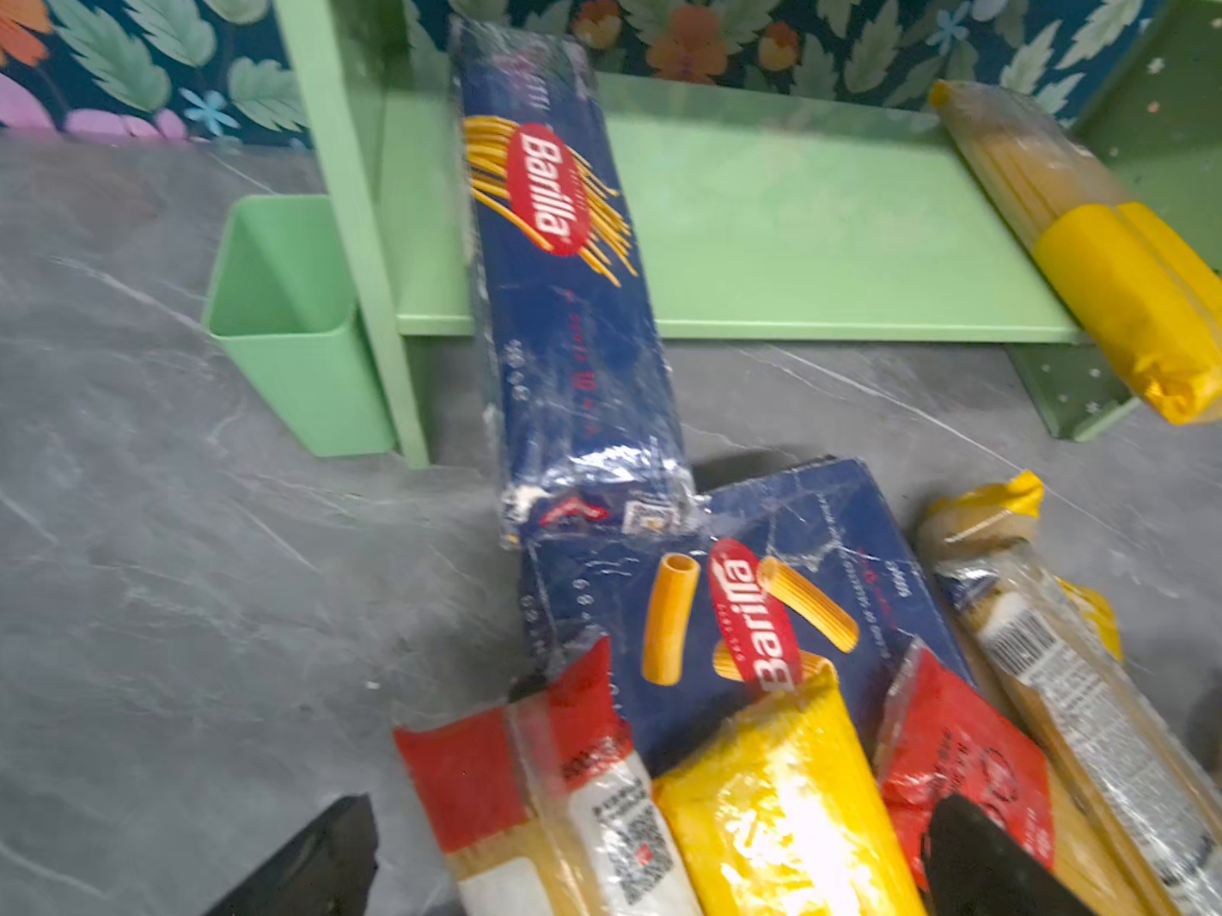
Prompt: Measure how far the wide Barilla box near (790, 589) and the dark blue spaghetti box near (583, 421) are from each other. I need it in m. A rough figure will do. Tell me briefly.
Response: It comes to 0.15 m.

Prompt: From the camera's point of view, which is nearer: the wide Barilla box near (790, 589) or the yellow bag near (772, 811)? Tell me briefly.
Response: Going with the yellow bag.

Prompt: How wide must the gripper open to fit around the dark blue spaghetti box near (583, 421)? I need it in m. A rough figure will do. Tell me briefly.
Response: 0.07 m, roughly.

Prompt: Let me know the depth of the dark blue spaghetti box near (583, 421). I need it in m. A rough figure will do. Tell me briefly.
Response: Estimated at 0.19 m.

